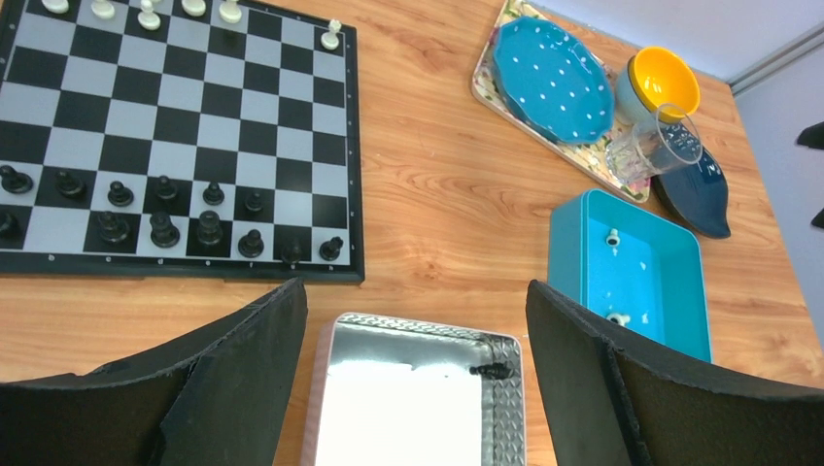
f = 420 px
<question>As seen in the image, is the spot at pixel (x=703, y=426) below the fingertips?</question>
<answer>yes</answer>
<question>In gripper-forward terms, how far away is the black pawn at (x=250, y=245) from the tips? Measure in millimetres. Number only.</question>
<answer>122</answer>
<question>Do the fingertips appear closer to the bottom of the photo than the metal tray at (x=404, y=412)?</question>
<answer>no</answer>
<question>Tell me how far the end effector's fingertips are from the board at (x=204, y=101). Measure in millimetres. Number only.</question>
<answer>309</answer>
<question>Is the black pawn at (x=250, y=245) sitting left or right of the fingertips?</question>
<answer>left</answer>
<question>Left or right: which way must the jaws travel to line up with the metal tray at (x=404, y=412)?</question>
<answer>left</answer>
